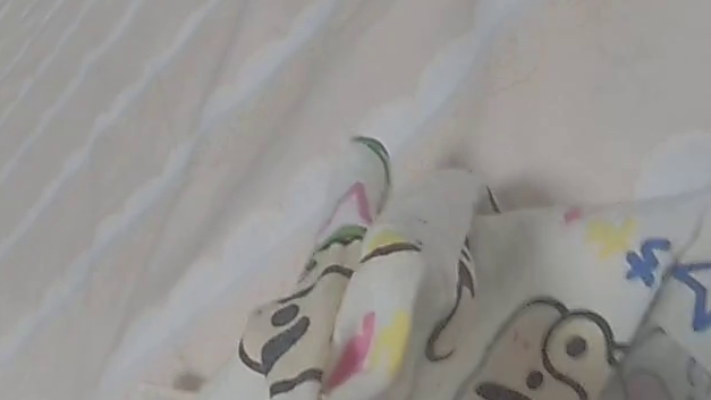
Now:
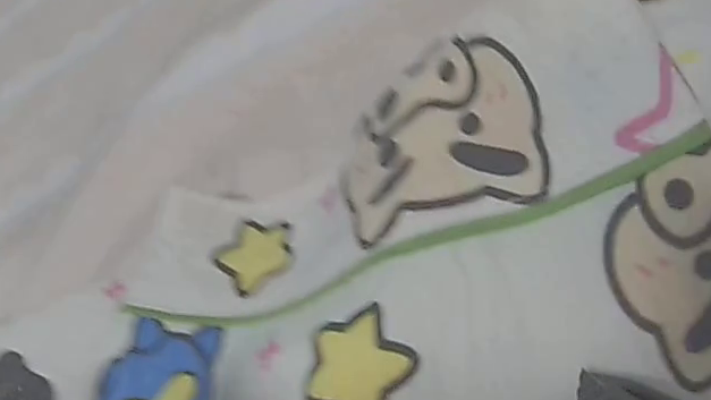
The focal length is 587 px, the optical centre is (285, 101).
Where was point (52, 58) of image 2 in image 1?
[34, 310]
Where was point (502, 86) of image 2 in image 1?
moved
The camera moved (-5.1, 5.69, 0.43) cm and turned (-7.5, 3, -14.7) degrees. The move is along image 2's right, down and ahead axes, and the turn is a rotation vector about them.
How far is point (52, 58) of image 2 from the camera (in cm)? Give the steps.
Same point in image 1: (34, 310)
Lens distortion: too large to triangulate
Depth by eye: about 29.2 cm
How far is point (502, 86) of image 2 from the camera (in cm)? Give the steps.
Same point in image 1: it moved, so can't triangulate
Depth by eye: about 11.1 cm
